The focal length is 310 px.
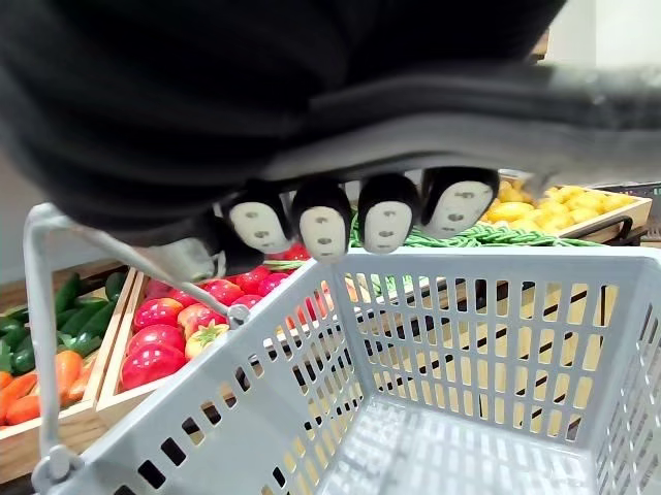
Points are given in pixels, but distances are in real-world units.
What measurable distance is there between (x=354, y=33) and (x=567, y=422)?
0.35 meters

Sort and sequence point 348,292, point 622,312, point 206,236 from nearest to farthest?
1. point 206,236
2. point 622,312
3. point 348,292

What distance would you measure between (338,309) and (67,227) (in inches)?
10.25

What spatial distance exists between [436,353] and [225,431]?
214 mm

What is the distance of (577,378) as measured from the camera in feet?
0.81

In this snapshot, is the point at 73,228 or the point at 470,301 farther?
the point at 470,301

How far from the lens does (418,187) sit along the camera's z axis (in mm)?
79

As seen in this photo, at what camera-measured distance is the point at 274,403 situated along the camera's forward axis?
0.25 metres

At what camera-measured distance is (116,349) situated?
1.505ft

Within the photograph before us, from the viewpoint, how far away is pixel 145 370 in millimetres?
387

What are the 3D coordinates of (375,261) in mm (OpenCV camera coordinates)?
(50, 1, 291)

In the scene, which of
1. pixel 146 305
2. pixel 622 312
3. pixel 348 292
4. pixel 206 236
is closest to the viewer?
pixel 206 236

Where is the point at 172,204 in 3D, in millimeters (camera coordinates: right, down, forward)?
(-31, -12, 65)

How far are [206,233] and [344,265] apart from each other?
9.24 inches

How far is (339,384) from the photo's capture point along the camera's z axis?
36.2 cm

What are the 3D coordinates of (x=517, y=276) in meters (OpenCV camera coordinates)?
(0.149, 0.012, 0.238)

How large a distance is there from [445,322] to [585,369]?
0.537 ft

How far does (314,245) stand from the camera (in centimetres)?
8.8

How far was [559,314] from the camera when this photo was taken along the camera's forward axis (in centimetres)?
23.7

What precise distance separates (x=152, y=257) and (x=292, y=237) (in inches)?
1.48

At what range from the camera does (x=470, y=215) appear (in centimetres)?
7.9

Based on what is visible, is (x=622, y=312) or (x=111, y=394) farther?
(x=111, y=394)

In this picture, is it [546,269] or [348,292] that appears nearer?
[546,269]
